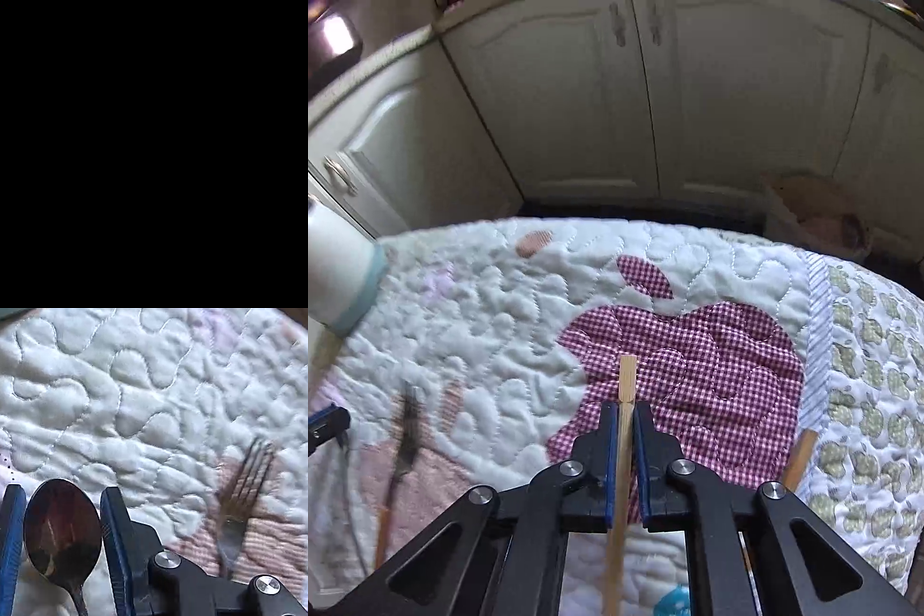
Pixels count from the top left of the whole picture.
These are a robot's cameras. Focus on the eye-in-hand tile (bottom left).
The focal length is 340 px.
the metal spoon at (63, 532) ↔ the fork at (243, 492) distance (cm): 11
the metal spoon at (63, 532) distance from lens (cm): 11
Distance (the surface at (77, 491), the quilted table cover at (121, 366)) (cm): 7
